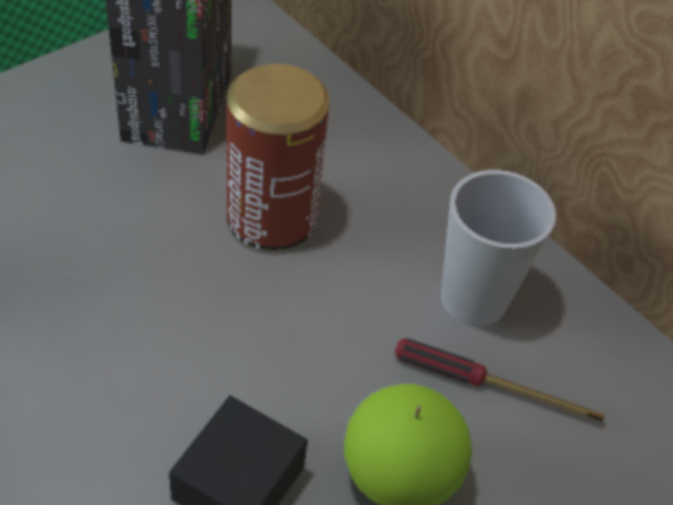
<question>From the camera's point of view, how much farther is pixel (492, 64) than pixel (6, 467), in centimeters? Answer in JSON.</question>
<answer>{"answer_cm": 12.5}</answer>
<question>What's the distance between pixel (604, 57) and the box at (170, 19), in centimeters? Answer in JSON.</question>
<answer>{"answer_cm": 28.4}</answer>
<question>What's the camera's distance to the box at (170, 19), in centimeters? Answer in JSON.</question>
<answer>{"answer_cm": 68.9}</answer>
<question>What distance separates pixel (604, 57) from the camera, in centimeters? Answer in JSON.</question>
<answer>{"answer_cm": 64.1}</answer>
